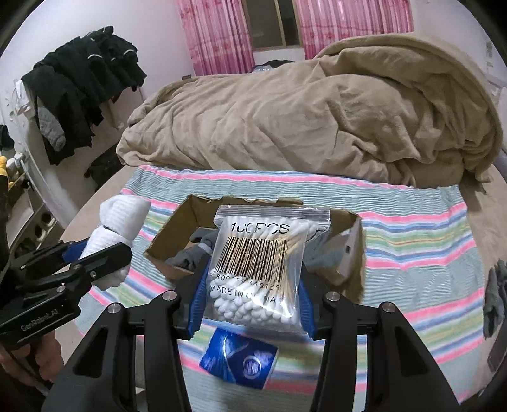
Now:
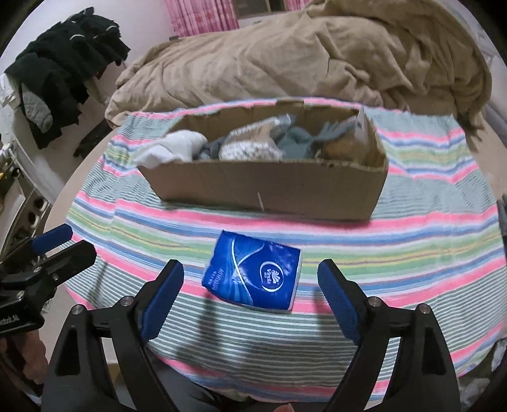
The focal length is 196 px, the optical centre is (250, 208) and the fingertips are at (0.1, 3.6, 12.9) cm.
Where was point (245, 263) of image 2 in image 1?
[232, 357]
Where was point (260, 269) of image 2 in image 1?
[244, 362]
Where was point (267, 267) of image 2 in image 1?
[249, 361]
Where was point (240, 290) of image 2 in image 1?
[228, 375]
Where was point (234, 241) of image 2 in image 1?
[226, 338]
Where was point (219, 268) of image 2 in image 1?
[213, 356]
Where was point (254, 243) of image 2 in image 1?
[241, 341]
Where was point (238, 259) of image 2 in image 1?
[227, 353]
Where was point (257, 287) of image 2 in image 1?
[240, 374]
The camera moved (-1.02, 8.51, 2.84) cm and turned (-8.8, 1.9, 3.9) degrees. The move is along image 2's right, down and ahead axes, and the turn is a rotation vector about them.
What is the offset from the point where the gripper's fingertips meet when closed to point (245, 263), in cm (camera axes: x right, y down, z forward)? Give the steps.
Same point in image 1: (232, 357)
Lens distortion: too large to triangulate
Depth ≈ 15.3 cm
Right of the camera ≈ -0.4 cm
Down from the camera ≈ 4.5 cm
Offset = (right, down, depth) - fingertips = (-0.4, 4.5, 15.3) - (0.1, 3.6, 12.9) = (-0.5, 0.9, 2.4) cm
Between the fingers? no
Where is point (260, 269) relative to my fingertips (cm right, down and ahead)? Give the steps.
Same point in image 1: (244, 362)
Lens distortion: too large to triangulate
Depth ≈ 15.0 cm
Right of the camera ≈ 0.8 cm
Down from the camera ≈ 4.9 cm
Offset = (right, down, depth) - fingertips = (0.8, 4.9, 15.0) - (0.1, 3.6, 12.9) = (0.7, 1.3, 2.1) cm
Between the fingers? no
